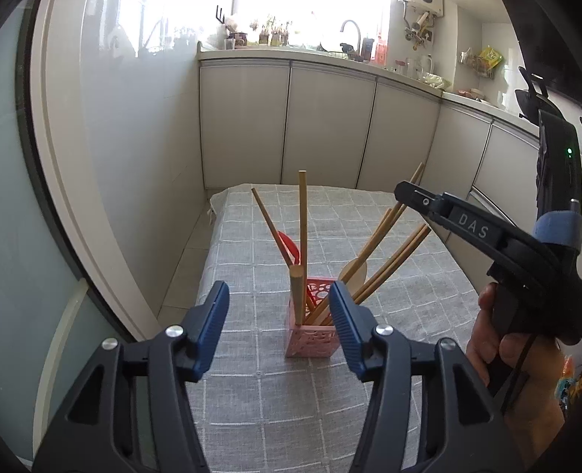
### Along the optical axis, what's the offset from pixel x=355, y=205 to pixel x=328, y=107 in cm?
25.2 cm

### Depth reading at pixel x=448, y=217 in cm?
10.7 cm

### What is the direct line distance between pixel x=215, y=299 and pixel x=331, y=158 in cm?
105.3 cm

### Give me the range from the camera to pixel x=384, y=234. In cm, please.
23.3 cm

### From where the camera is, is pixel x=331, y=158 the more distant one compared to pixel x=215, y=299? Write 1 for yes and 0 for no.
1

